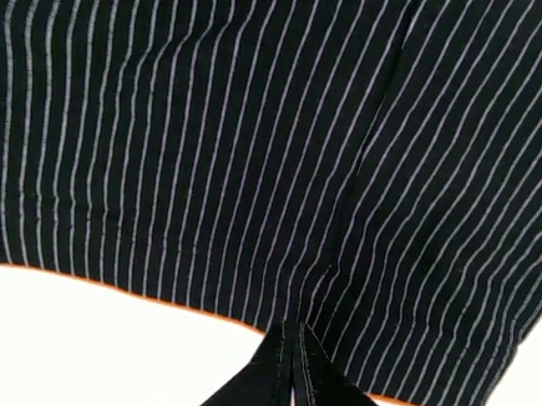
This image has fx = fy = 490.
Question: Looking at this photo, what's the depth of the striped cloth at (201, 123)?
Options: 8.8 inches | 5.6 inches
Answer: 5.6 inches

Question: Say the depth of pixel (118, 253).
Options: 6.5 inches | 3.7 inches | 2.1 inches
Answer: 6.5 inches

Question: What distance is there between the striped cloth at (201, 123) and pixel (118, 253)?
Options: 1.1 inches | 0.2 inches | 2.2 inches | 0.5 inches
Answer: 2.2 inches

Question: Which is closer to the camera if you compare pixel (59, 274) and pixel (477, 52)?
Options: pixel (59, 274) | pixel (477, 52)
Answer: pixel (477, 52)

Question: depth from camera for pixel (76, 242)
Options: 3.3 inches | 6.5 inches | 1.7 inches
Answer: 6.5 inches

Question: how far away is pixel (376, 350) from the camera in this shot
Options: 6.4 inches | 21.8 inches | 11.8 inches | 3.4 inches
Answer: 6.4 inches

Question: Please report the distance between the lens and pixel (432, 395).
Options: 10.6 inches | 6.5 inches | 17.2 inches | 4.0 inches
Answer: 6.5 inches

